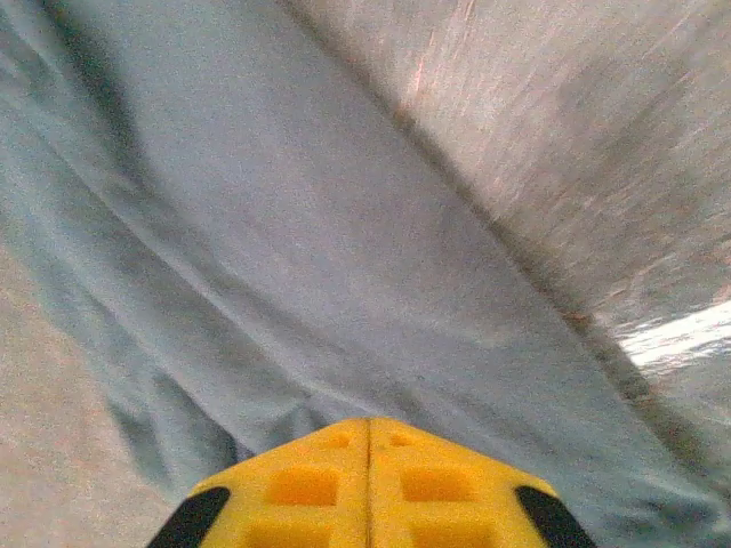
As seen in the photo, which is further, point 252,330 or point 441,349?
point 252,330

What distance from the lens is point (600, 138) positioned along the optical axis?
11.1cm

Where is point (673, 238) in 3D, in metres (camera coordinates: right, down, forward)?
(0.076, -0.008, 0.110)

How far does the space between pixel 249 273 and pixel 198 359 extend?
0.138ft

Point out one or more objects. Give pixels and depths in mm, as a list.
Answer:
- grey fabric (286, 228): 163 mm

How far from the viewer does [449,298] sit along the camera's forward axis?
0.140m

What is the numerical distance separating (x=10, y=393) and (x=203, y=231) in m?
0.265

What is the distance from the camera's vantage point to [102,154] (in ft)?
0.617

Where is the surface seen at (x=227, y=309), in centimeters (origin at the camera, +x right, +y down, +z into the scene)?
(-5.8, 1.6, 18.1)

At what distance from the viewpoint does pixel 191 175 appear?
6.93 inches

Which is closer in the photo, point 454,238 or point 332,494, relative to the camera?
point 332,494

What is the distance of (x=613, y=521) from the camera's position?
132mm

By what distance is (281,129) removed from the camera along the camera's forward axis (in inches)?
5.95

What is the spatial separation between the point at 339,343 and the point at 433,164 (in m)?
0.074

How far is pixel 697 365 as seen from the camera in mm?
117

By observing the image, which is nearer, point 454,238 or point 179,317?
point 454,238

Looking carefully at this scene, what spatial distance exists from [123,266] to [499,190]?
0.522 feet

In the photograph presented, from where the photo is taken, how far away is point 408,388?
155 millimetres
